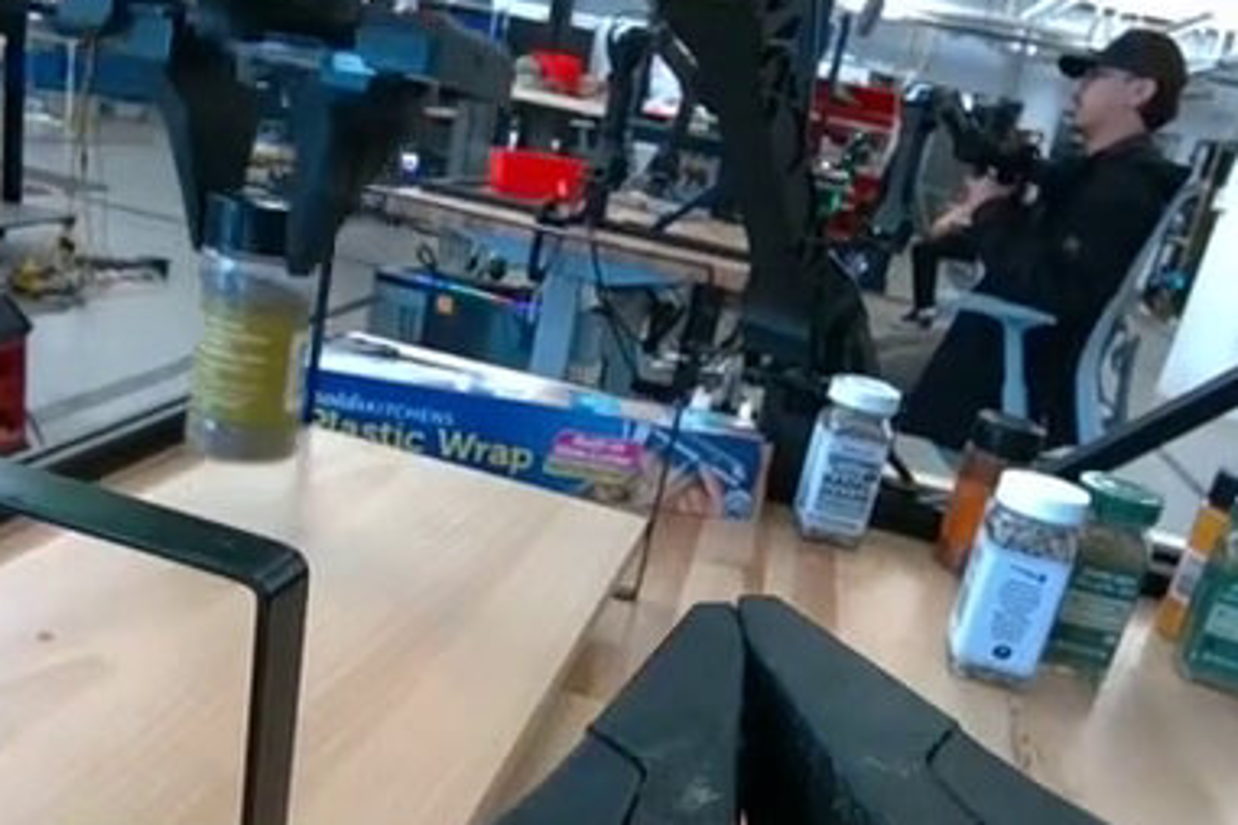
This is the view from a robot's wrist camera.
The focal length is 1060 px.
**Question:** For the longest reach from an image edge to the white-lidded jar near [1015, 583], should the arm enter from the right or left edge?
**Answer:** left

**Question:** After spinning the image half a turn, is the green-lidded jar near [1116, 550] on the left-hand side?
**Answer:** yes

